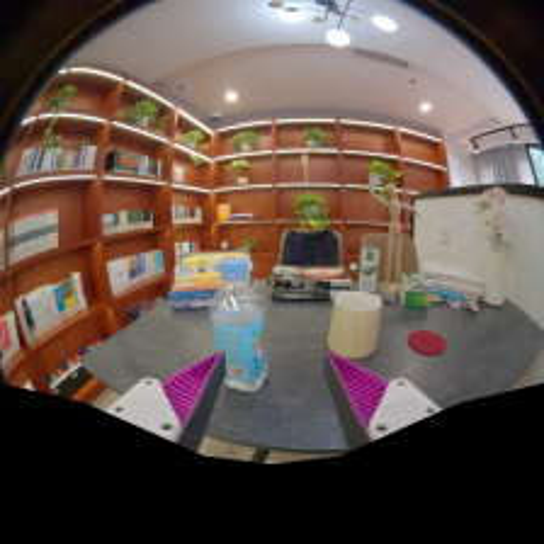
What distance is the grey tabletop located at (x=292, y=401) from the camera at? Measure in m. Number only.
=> 0.221
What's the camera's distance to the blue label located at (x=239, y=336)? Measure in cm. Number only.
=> 21.2
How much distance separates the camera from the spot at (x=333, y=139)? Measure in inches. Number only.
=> 86.6
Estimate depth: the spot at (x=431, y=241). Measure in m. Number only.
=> 1.026
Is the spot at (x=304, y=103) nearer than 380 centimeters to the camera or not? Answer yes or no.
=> Yes
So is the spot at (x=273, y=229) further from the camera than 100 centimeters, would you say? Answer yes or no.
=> Yes
